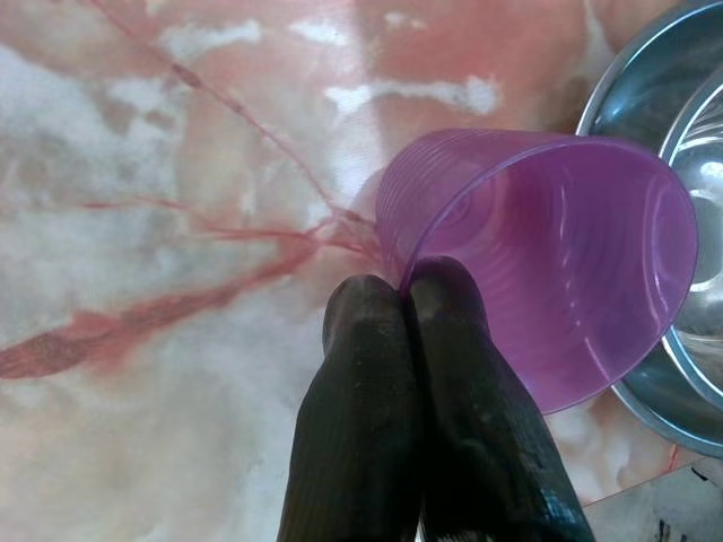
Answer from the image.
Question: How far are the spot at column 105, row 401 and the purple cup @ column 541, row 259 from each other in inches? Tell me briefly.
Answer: Somewhere around 6.9 in.

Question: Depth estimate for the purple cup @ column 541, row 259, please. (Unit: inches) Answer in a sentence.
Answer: It's roughly 6.5 in from the lens.

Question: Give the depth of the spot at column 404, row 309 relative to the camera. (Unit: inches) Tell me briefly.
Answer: Roughly 3.5 in.

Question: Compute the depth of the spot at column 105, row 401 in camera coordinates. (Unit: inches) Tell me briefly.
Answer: 6.9 in.

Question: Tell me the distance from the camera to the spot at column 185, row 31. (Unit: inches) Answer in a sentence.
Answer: Its depth is about 6.8 in.

